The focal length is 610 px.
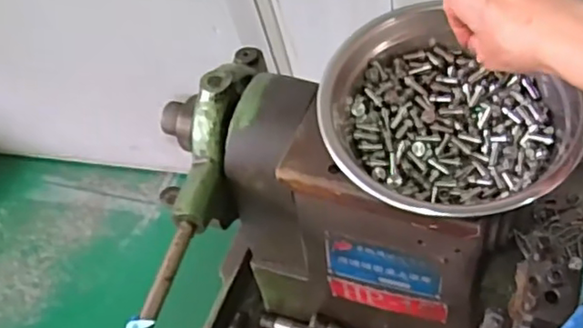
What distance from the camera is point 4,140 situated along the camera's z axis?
5.648 ft

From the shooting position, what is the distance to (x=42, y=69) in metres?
1.553

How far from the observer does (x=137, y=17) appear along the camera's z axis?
1.377 m

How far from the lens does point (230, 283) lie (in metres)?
0.691

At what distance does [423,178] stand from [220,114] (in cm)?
18.1

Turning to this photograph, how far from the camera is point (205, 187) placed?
49.5cm

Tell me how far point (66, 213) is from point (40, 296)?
0.213 m

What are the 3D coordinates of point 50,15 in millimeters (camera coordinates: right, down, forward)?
(-487, -313, 1430)

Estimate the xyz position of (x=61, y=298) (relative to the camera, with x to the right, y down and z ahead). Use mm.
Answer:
(-514, 313, 1578)

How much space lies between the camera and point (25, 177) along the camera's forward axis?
5.894ft

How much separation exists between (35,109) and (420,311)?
1332 millimetres

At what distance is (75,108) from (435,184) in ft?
4.404

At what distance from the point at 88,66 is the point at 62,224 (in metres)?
0.418

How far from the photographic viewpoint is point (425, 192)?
1.298 feet

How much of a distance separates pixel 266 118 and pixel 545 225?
252 millimetres

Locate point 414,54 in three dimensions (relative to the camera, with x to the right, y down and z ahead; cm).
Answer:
(9.1, -8.1, 44.2)

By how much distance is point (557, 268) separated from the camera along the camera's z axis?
402 millimetres

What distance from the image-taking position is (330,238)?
1.644 feet
